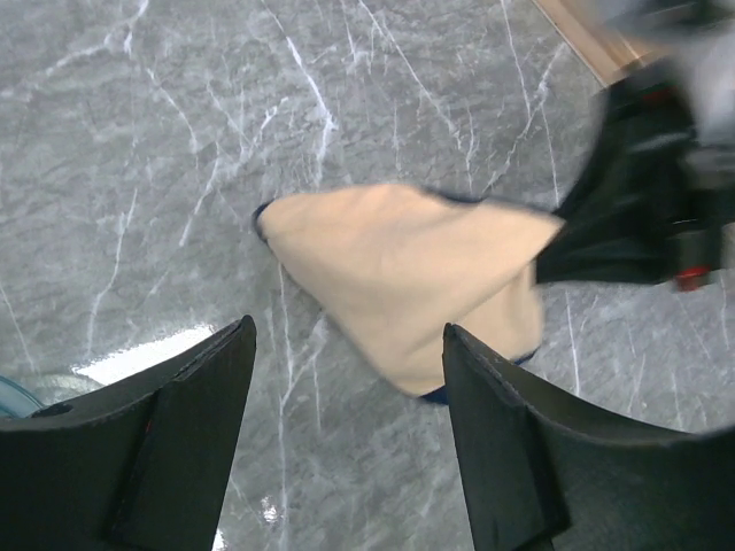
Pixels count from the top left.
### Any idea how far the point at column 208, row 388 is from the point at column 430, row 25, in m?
The actual distance between the point at column 208, row 388 and the point at column 430, row 25 is close to 0.492 metres.

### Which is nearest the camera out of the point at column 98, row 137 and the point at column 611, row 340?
Comparing the point at column 98, row 137 with the point at column 611, row 340, the nearer to the camera is the point at column 98, row 137.

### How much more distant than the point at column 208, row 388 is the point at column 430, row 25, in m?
The additional distance from the camera to the point at column 430, row 25, beyond the point at column 208, row 388, is 0.375 metres.

